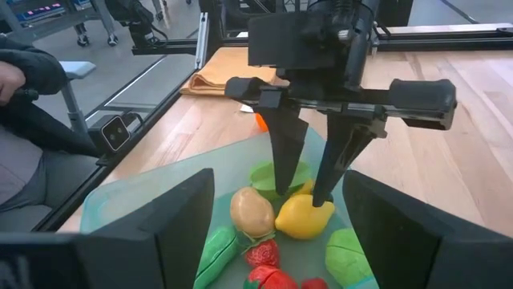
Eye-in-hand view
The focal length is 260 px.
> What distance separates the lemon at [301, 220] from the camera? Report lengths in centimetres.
24.6
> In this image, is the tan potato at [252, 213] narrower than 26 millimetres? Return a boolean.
False
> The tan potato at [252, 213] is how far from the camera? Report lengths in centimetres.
26.0
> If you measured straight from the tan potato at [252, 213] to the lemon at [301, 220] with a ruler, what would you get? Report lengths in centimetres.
5.0
